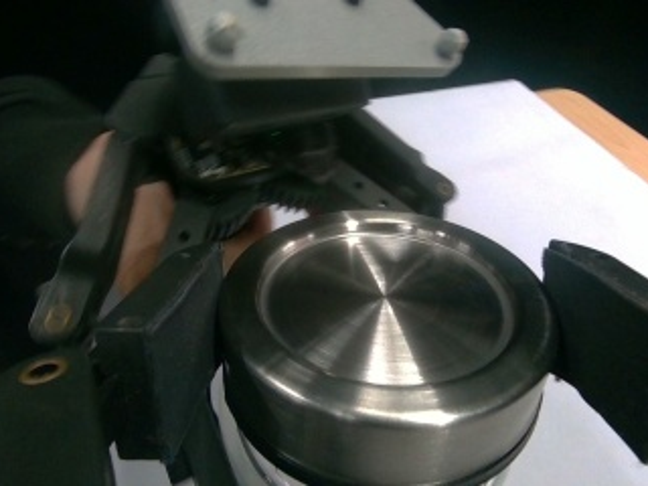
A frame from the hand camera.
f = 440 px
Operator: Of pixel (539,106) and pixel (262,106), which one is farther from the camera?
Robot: pixel (539,106)
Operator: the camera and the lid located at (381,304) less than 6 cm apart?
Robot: nope
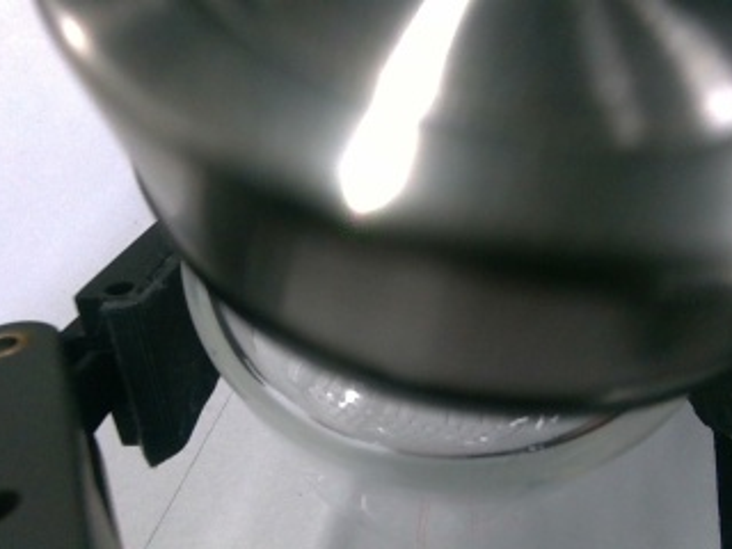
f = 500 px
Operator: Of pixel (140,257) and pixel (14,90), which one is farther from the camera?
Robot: pixel (14,90)
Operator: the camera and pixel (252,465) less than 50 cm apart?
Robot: yep
